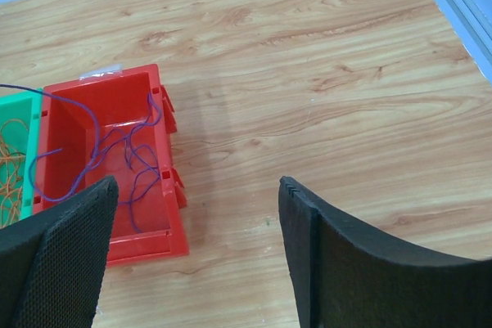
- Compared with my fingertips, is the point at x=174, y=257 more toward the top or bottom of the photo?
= bottom
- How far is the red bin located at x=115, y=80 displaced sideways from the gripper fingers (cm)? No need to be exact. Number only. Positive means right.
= -9
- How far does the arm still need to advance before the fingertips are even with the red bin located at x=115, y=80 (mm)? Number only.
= 192
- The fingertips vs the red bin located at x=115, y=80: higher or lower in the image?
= lower
